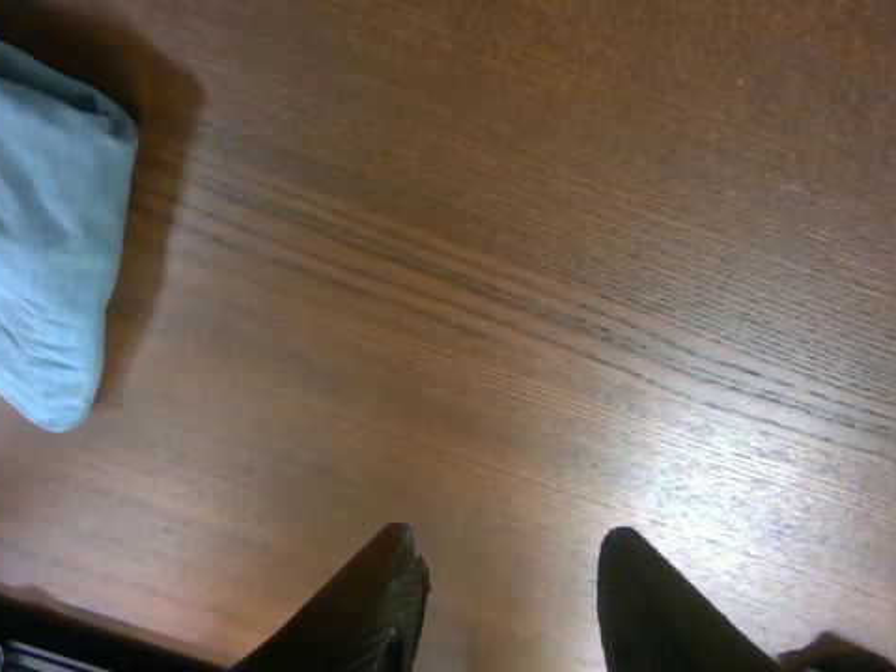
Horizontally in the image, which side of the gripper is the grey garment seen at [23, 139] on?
left
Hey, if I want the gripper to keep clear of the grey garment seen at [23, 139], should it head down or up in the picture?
down
